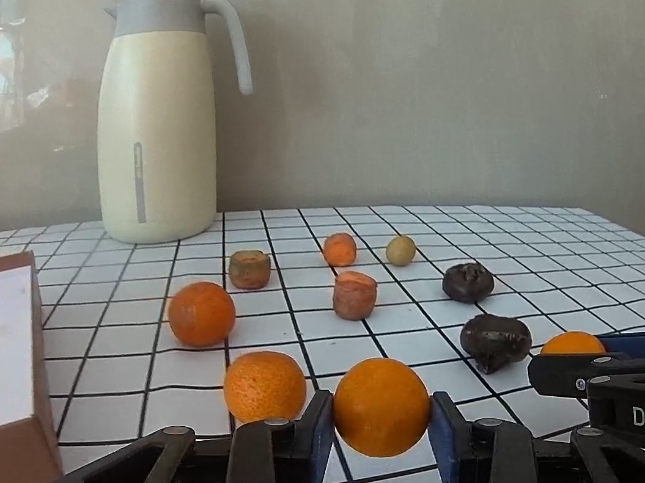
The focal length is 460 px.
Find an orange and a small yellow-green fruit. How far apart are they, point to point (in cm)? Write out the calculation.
Orange: pixel (381, 406), depth ≈ 13.4 cm
Small yellow-green fruit: pixel (401, 249), depth ≈ 40.6 cm
Difference in the image plane ≈ 7.4 cm
Depth difference = 40.6 − 13.4 = 27.2 cm
Total distance = √(difference in the image plane² + depth difference²) = √(7.4² + 27.2²) = 28.2 cm
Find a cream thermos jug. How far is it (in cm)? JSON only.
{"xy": [156, 105], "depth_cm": 37.4}
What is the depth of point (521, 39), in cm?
59.4
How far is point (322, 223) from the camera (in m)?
0.521
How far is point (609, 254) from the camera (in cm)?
50.4
